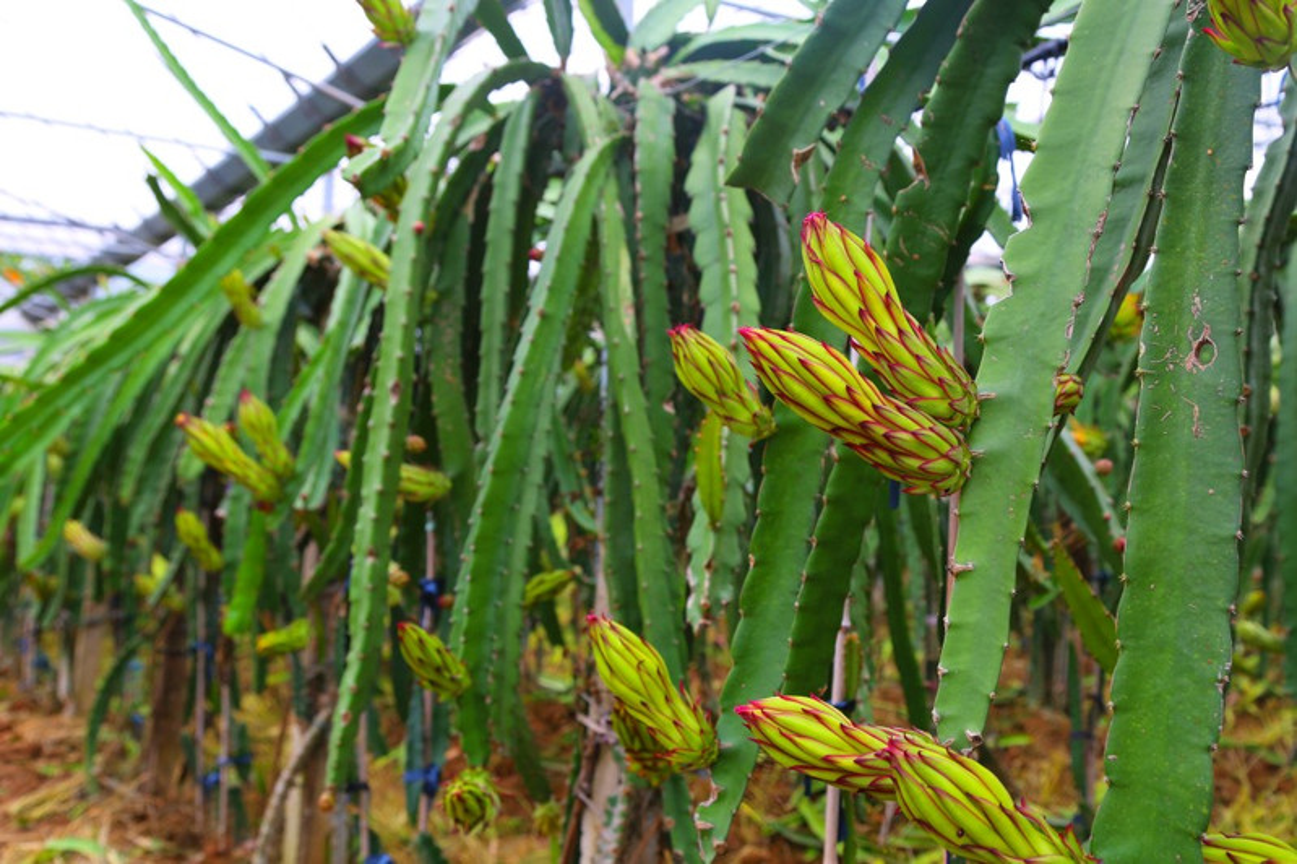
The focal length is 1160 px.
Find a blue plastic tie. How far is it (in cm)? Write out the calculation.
Position in the image: (1012, 168)
Edge pixels: (1002, 117), (1018, 220)
Apparent size = √((1018 − 1002)² + (220 − 117)²) = 104 px
Physical size ≈ 6.4 cm
Depth = focal length × physical size ÷ apparent size = 1160 × 6.4 ÷ 104 = 71.4 cm
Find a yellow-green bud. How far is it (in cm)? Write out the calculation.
Position in the image: (859, 411)
Edge pixels: (739, 332), (963, 483)
Apparent size = √((963 − 739)² + (483 − 332)²) = 270 px
Physical size ≈ 11.5 cm
Depth = focal length × physical size ÷ apparent size = 1160 × 11.5 ÷ 270 = 49.4 cm
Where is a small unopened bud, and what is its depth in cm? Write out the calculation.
Position in the image: (651, 695)
Edge pixels: (588, 616), (706, 765)
Apparent size = √((706 − 588)² + (765 − 616)²) = 190 px
Physical size ≈ 10.0 cm
Depth = focal length × physical size ÷ apparent size = 1160 × 10.0 ÷ 190 = 61.1 cm
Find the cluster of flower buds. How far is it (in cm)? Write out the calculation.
Position in the image: (887, 349)
Edge pixels: (802, 223), (952, 489)
Apparent size = √((952 − 802)² + (489 − 223)²) = 305 px
Physical size ≈ 13.1 cm
Depth = focal length × physical size ÷ apparent size = 1160 × 13.1 ÷ 305 = 49.8 cm
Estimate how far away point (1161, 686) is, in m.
0.463
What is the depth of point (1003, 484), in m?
0.481
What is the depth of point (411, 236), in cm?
94.5
